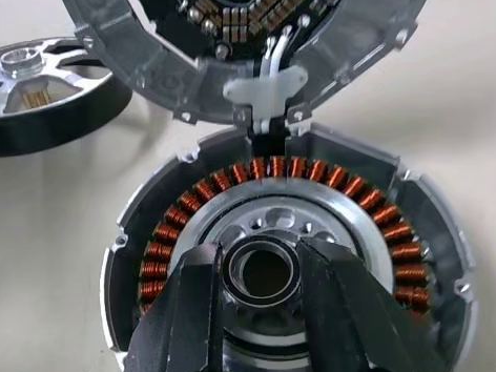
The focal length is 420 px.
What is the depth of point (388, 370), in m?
0.060
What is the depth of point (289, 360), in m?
0.093
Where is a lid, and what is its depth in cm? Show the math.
Pixel: (233, 20)
Opposite edges: (81, 40), (407, 40)
Apparent span = 407 − 81 = 326 px
Physical span ≈ 8.0 cm
Depth = focal length × physical span / apparent span = 420 × 8.0 / 326 = 10.3 cm
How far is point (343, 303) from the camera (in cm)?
7.3
